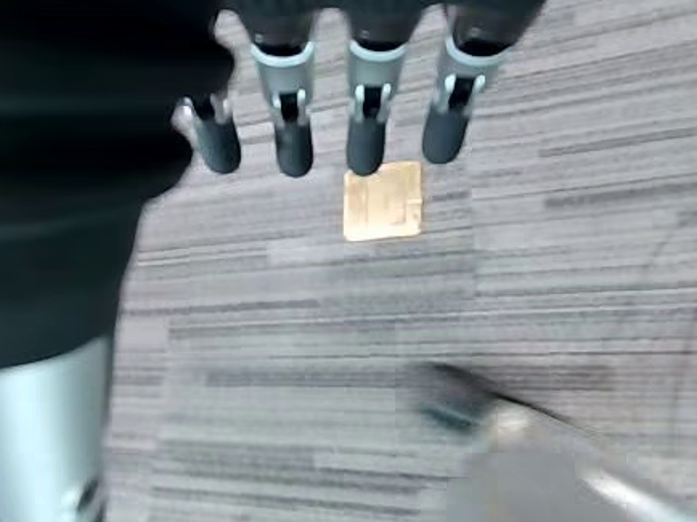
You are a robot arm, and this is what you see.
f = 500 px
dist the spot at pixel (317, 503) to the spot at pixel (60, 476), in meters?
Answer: 0.563
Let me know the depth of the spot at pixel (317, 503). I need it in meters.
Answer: 0.612
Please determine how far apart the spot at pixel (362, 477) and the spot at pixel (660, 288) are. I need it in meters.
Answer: 0.384
